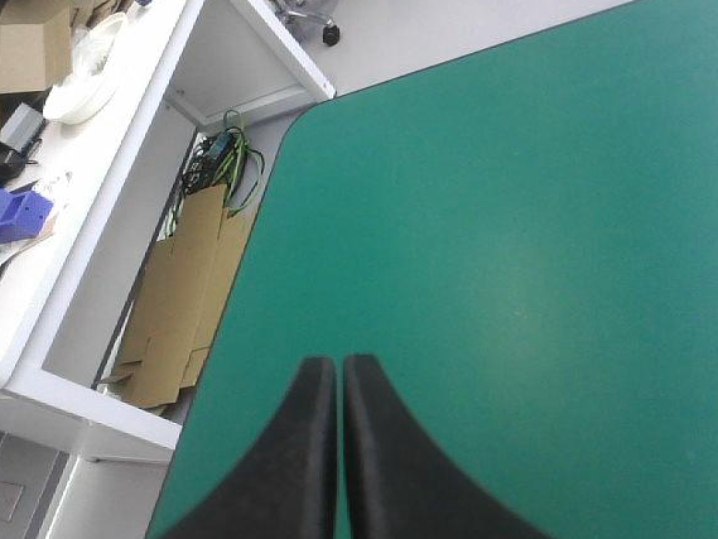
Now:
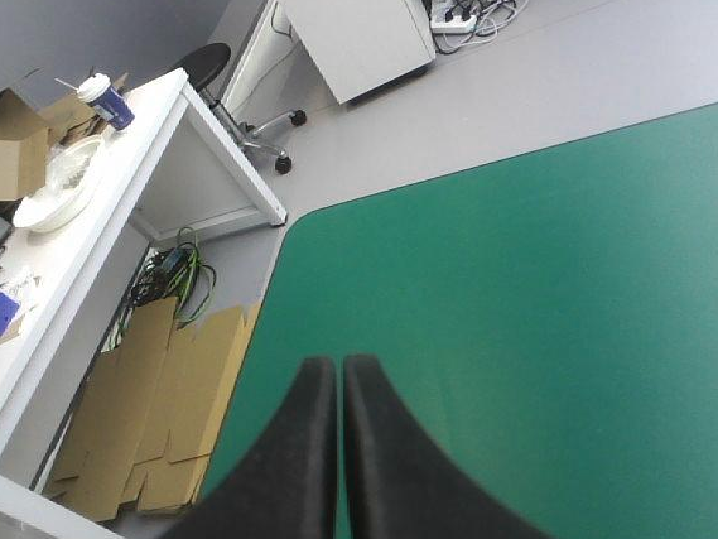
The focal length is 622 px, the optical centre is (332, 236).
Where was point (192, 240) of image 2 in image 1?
[238, 124]
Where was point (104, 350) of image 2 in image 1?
[159, 238]
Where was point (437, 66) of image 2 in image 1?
out of view
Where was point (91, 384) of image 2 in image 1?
[148, 272]
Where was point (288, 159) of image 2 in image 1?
[336, 28]
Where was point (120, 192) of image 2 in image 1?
[147, 77]
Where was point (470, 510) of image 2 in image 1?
on the gripper
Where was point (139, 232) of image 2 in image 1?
[184, 117]
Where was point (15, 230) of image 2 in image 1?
[49, 121]
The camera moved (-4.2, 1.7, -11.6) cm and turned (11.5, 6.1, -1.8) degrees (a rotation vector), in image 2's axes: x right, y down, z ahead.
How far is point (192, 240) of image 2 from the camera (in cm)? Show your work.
Match in image 1: (238, 124)
Lens distortion: small
Corrected for the turn = (238, 124) rotated by (-11.5, -6.1, 1.8) degrees = (172, 245)
Parallax in x = 172 - 192 = -20 px
Pixels from centre = 172 - 332 = -160 px
Depth = (focal length * move right - pixels from centre * move ahead) / parallax = (622 * (-4.2) - (-160) * (-11.6)) / (-20) = (-2612.4 - 1856) / (-20) = -4468.4 / (-20) = 223.4 cm
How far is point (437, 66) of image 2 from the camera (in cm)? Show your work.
Match in image 1: out of view, so can't triangulate
Depth by eye: about 240.4 cm
